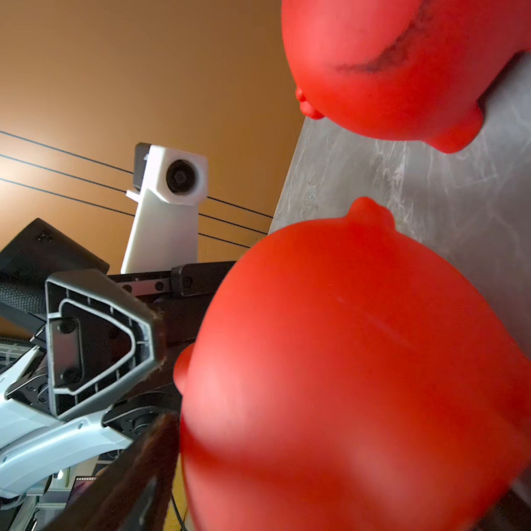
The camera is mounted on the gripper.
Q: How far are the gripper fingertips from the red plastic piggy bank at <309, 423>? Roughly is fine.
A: approximately 3 centimeters
